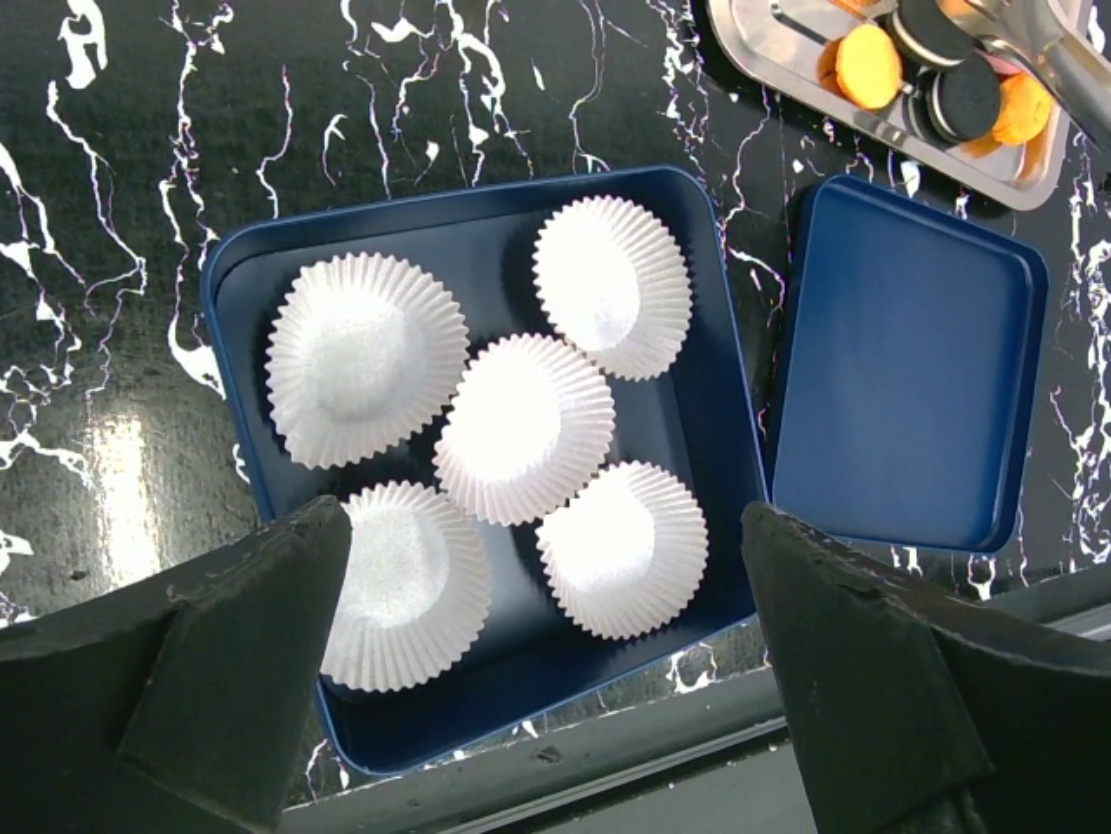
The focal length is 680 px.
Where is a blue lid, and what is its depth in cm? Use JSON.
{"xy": [915, 308], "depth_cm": 38.0}
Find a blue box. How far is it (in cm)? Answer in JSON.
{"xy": [684, 421], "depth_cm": 31.7}
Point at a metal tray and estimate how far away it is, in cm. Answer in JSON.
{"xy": [776, 39], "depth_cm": 33.7}
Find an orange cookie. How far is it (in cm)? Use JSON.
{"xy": [870, 68], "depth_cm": 34.8}
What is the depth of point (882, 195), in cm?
35.8
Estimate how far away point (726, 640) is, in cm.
34.0
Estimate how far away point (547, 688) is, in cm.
25.5
